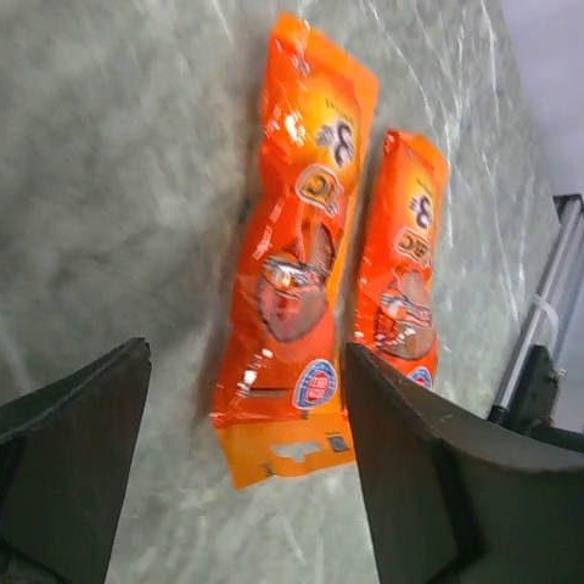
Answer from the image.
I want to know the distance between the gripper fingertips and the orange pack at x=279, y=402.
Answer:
50 millimetres
